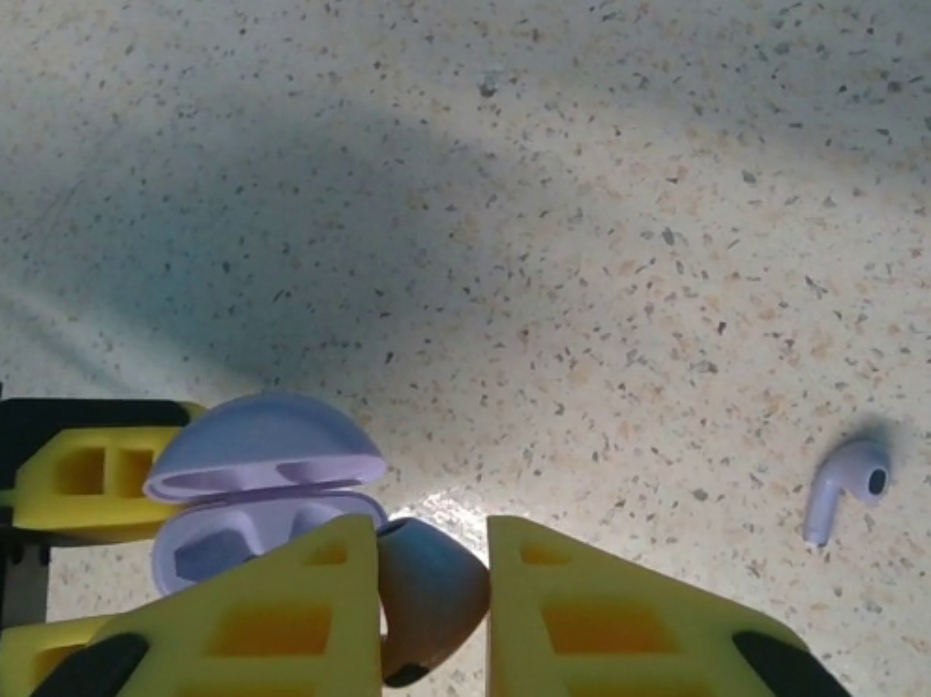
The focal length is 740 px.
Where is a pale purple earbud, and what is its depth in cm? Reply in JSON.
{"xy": [433, 596], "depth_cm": 8.3}
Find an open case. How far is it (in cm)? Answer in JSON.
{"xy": [263, 488], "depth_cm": 15.1}
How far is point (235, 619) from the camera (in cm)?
7.0
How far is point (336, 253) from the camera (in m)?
0.253
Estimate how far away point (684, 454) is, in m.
0.210
